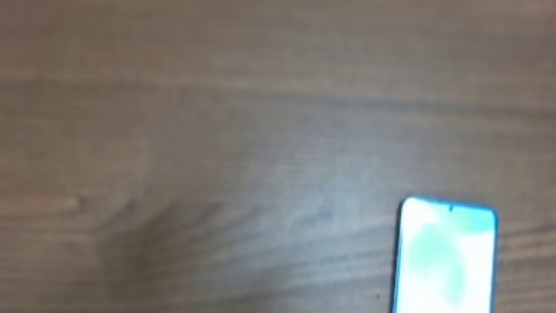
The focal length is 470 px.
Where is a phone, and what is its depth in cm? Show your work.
Pixel: (448, 229)
Edge pixels: (393, 303), (491, 311)
Span in the image = √((491 - 393)² + (311 - 303)²) = 98 px
Actual span ≈ 7.6 cm
Depth = focal length × actual span / span in the image = 470 × 7.6 / 98 = 36.4 cm
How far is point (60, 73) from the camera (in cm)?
35.0
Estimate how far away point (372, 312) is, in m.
0.354
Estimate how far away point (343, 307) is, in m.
0.352
